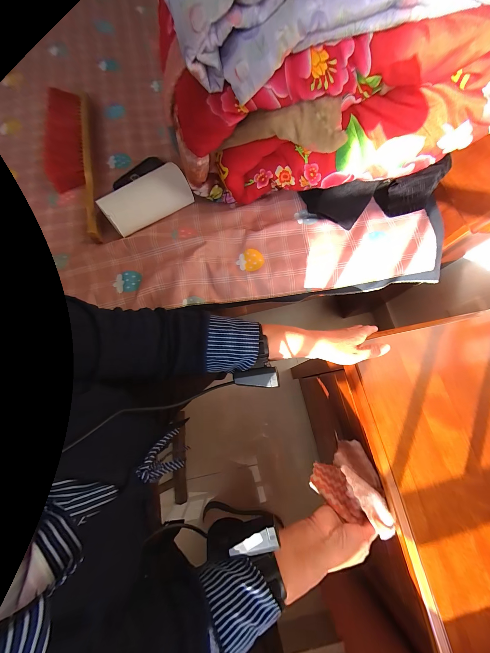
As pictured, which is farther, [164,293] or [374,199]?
[374,199]

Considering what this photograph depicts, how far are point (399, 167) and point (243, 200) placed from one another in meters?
0.263

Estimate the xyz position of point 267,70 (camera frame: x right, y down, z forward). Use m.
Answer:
(0.025, -0.287, 0.254)

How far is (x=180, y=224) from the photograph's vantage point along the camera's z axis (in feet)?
1.432

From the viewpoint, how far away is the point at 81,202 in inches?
17.84

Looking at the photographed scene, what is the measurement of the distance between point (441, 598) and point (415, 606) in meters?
0.098

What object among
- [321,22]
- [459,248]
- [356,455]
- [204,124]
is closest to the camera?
[321,22]

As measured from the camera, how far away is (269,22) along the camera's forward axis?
0.801 ft

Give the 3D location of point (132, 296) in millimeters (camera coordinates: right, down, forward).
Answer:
(-196, -52, 396)

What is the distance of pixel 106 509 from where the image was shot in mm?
226

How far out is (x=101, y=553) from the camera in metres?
0.206

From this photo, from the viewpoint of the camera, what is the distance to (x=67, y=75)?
53.2 cm

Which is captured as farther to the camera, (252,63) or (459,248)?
(459,248)

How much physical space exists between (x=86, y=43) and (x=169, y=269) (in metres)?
0.700

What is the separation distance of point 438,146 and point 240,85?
0.304m

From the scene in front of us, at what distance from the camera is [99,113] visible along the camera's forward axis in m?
0.524

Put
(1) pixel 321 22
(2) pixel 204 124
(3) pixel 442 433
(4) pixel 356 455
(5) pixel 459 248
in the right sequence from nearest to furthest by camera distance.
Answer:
(1) pixel 321 22, (2) pixel 204 124, (3) pixel 442 433, (4) pixel 356 455, (5) pixel 459 248

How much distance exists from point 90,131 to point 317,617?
54.93 inches

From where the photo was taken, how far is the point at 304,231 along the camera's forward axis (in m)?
0.430

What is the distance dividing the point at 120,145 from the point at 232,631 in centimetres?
85.4

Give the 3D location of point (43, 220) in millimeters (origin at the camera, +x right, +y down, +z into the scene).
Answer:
(-392, -206, 440)

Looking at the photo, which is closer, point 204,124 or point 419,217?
point 204,124

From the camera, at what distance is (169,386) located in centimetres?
46.1
